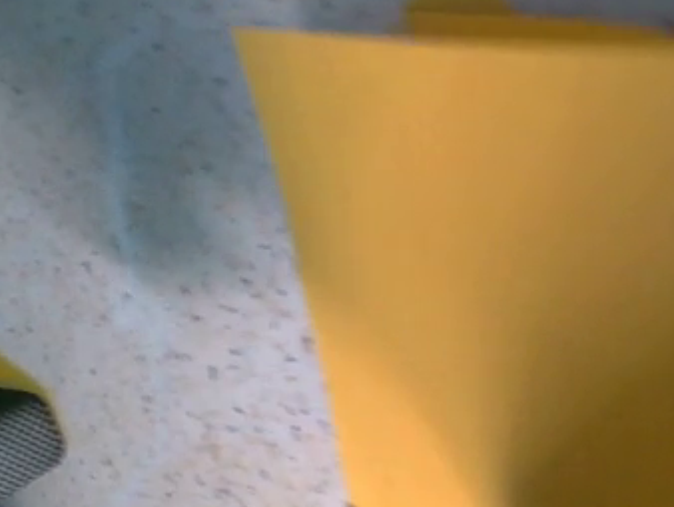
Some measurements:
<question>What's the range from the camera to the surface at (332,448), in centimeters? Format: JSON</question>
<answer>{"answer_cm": 16.6}</answer>
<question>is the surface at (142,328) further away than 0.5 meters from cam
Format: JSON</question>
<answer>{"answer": false}</answer>
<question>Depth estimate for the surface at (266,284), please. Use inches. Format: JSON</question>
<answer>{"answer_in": 6.8}</answer>
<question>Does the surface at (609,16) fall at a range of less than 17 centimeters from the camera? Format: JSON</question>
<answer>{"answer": true}</answer>
